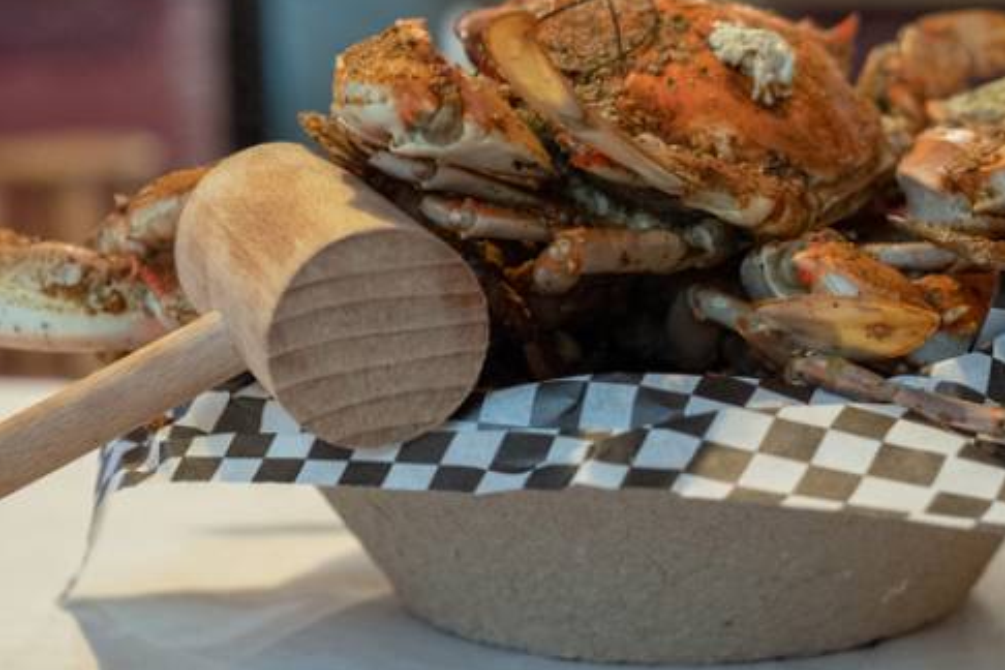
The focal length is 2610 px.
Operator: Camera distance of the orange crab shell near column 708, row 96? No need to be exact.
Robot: The distance from the camera to the orange crab shell near column 708, row 96 is 65cm.
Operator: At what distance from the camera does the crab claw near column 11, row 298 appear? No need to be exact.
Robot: The camera sees the crab claw near column 11, row 298 at a depth of 67cm.
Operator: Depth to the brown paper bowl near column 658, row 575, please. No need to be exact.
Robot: The image puts the brown paper bowl near column 658, row 575 at a depth of 64cm.
